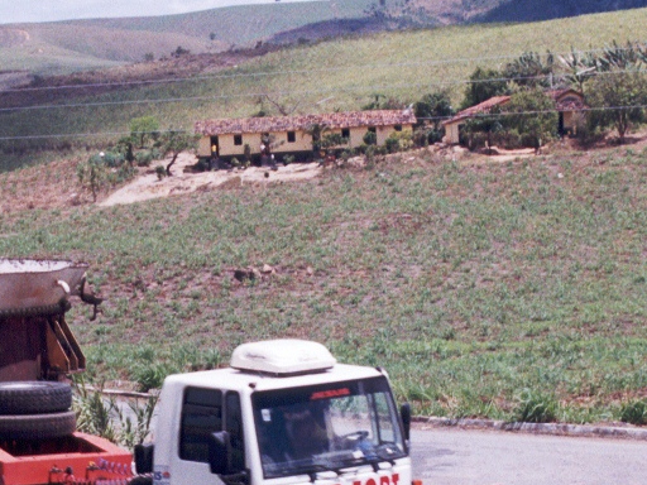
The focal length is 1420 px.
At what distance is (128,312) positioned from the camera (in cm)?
4377

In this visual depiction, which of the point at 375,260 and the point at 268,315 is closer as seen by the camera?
the point at 268,315

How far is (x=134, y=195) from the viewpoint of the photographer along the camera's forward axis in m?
76.4

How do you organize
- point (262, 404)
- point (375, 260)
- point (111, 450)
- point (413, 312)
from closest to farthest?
1. point (262, 404)
2. point (111, 450)
3. point (413, 312)
4. point (375, 260)

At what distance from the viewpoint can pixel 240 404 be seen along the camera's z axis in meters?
9.24

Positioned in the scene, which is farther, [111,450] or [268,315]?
[268,315]

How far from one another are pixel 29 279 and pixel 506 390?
12434 mm

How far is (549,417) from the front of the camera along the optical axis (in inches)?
847

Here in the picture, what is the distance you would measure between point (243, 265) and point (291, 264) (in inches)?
67.4

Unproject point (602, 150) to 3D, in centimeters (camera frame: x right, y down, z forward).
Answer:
(1301, -427, 6871)

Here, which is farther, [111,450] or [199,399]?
[111,450]

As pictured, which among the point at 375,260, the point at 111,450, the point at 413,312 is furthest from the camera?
the point at 375,260

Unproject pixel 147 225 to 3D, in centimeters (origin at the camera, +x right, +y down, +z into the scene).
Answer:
(-782, -77, 6276)

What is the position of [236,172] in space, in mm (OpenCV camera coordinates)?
(-4700, -3810, 77141)

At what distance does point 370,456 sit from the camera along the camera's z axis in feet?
31.9

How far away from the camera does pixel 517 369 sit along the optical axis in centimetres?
2720

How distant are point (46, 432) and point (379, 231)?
145ft

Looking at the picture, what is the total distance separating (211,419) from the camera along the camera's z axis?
9.44 metres

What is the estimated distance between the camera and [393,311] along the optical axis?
41895mm

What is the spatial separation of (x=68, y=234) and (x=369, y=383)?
53.7 m

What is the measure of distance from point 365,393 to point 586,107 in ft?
214

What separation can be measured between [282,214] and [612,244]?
1593 centimetres

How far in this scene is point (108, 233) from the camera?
201 ft
